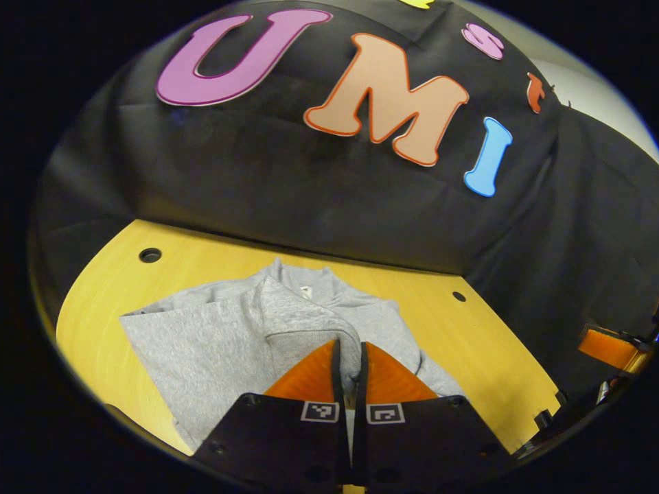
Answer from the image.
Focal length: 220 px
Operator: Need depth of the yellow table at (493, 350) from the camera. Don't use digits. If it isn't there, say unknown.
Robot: fifteen inches
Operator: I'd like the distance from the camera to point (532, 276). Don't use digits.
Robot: twenty-two inches
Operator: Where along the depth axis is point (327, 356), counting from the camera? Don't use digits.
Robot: four inches
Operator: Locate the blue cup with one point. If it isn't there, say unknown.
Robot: unknown
